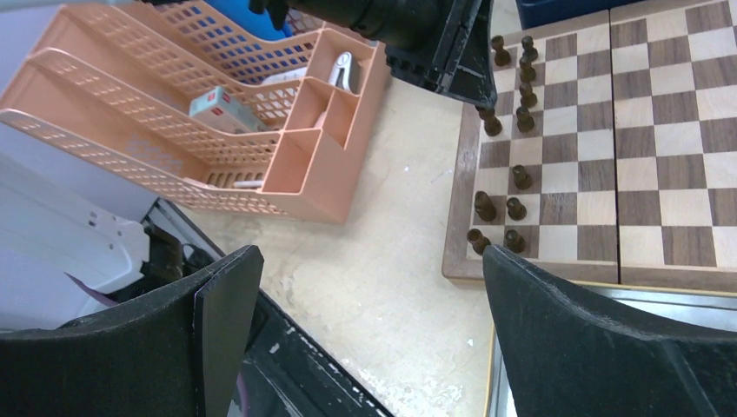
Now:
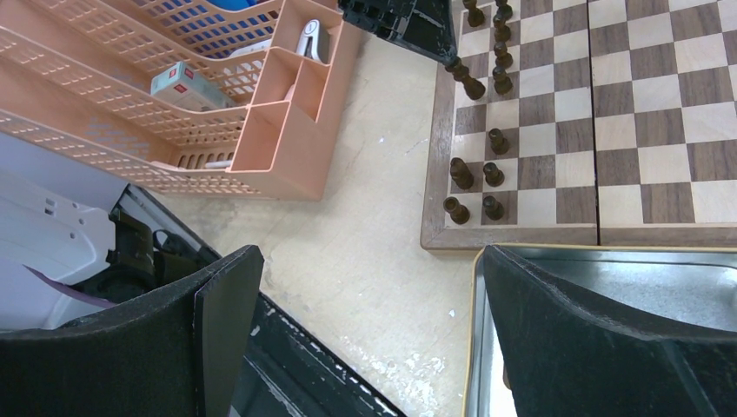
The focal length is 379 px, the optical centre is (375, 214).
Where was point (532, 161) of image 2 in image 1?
[554, 197]
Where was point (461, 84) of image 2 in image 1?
[483, 122]
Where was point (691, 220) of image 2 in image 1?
[712, 264]
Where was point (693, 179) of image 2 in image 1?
[715, 224]
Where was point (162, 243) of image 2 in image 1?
[188, 257]
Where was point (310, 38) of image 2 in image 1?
[342, 69]
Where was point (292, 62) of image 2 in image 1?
[324, 91]
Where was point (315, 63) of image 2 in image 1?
[345, 93]
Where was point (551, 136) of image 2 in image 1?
[573, 175]
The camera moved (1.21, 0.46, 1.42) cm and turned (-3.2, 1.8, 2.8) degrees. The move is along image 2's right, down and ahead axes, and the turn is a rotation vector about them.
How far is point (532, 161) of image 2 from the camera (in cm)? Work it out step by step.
Same point in image 1: (554, 197)
Lens distortion: small
With the camera's turn undone = (554, 197) rotated by (3.2, -1.8, -2.8) degrees = (539, 168)
Shift in x = 539 - 532 = 7 px, too small to triangulate
Estimated depth: about 32.3 cm
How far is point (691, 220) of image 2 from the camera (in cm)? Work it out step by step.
Same point in image 1: (712, 264)
Lens distortion: small
With the camera's turn undone = (712, 264) rotated by (3.2, -1.8, -2.8) degrees = (691, 226)
Shift in y = 226 - 220 = 6 px, too small to triangulate
Estimated depth: about 25.7 cm
